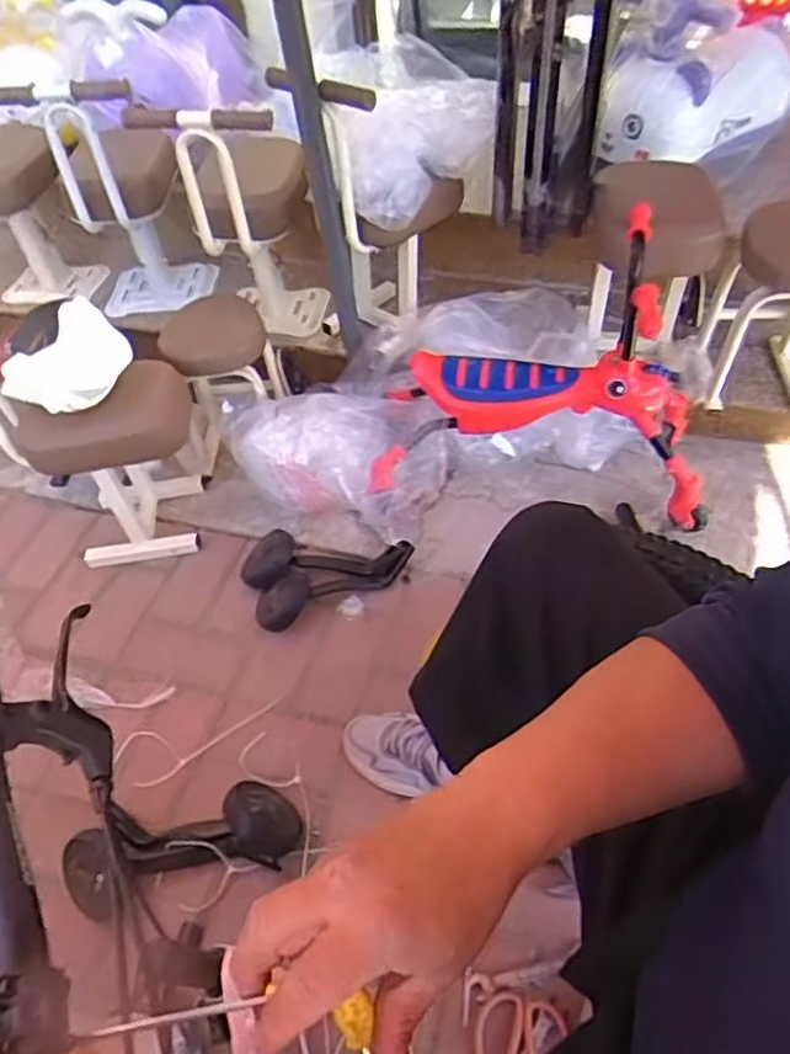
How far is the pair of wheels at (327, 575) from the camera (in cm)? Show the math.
Endpoints: (255, 615), (414, 549)
Real span ≈ 29.1 cm
Span in the image = sqrt((414 - 255)^2 + (615 - 549)^2) = 172 px
Focal length ≈ 740 px
Depth = focal length * real span / span in the image = 740 * 29.1 / 172 = 125.2 cm
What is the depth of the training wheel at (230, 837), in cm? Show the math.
Endpoints: (63, 879), (298, 809)
Real span ≈ 31.6 cm
Span in the image = sqrt((298 - 63)^2 + (879 - 809)^2) = 245 px
Depth = focal length * real span / span in the image = 740 * 31.6 / 245 = 95.4 cm
